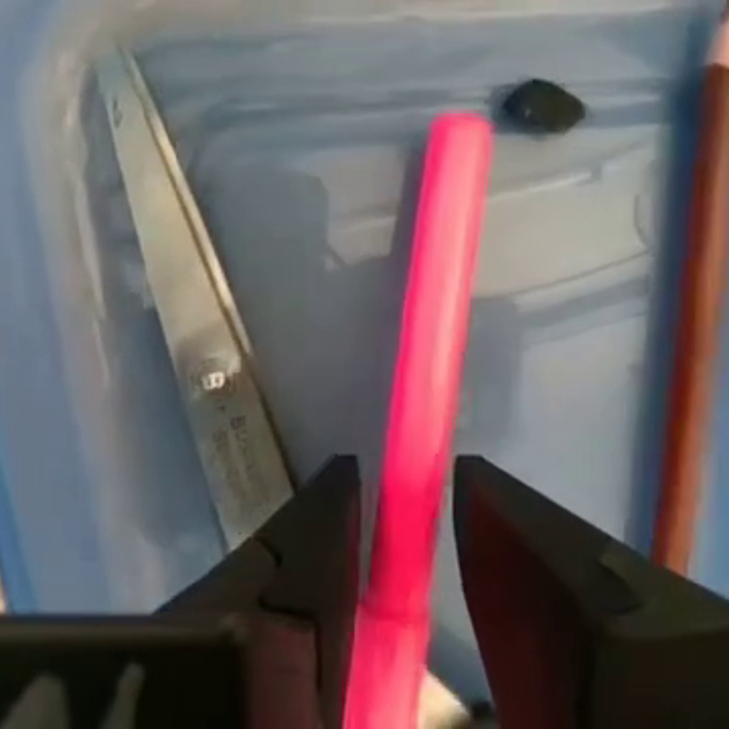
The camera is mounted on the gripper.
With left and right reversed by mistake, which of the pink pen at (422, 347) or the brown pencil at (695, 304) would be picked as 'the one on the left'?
the brown pencil

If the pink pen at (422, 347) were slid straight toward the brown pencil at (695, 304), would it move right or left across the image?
right

